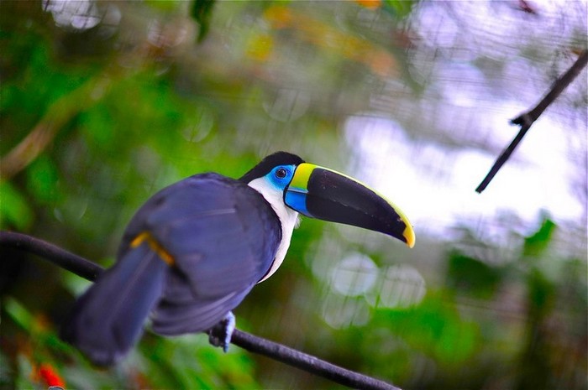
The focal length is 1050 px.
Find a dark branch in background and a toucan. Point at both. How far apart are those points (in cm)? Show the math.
Dark branch in background: at (534, 116), depth ~ 114.1 cm
Toucan: at (214, 250), depth ~ 110.4 cm
Difference across the image ~ 37.2 cm
Depth difference = 114.1 - 110.4 = 3.7 cm
Total distance = sqrt(difference across the image**2 + depth difference**2) = sqrt(37.2**2 + 3.7**2) = 37.4 cm
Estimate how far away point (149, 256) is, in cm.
104.4
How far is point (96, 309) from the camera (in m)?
0.982
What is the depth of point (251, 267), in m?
1.146
